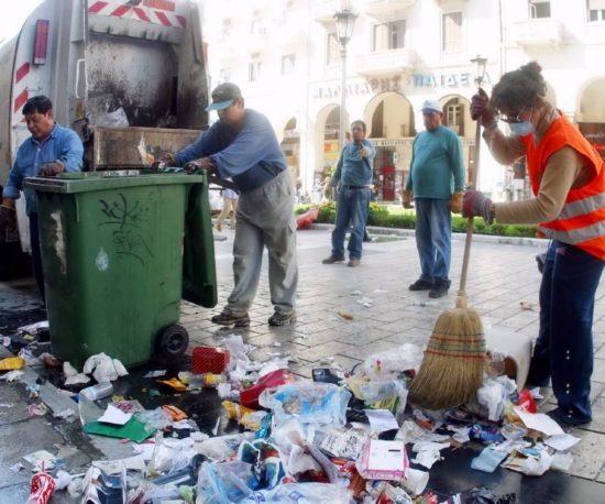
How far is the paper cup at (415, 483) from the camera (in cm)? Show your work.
Edge pixels: (421, 470), (412, 495)
Actual size ≈ 9.8 cm
Apparent size = √((421 − 412)² + (495 − 470)²) = 27 px
Focal length ≈ 650 px
Distance from the camera = focal length × actual size / apparent size = 650 × 9.8 / 27 = 235.9 cm
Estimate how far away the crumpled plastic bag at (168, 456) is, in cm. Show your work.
Edge pixels: (147, 465), (196, 453)
Actual size ≈ 19.9 cm
Apparent size = √((196 − 147)² + (465 − 453)²) = 50 px
Distance from the camera = focal length × actual size / apparent size = 650 × 19.9 / 50 = 258.7 cm
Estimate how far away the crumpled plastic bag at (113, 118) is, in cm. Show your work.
Edge pixels: (102, 122), (129, 122)
Actual size ≈ 25.0 cm
Apparent size = 129 − 102 = 27 px
Distance from the camera = focal length × actual size / apparent size = 650 × 25.0 / 27 = 601.9 cm
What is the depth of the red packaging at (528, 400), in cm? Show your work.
Edge pixels: (527, 389), (527, 412)
Actual size ≈ 10.8 cm
Apparent size = 412 − 389 = 23 px
Distance from the camera = focal length × actual size / apparent size = 650 × 10.8 / 23 = 305.2 cm
